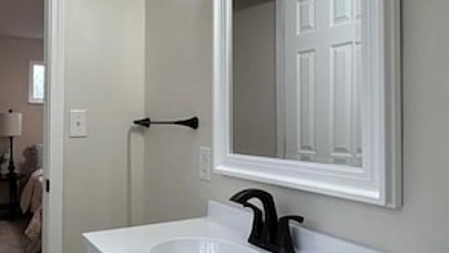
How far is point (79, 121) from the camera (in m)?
1.865
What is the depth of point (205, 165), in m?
1.581
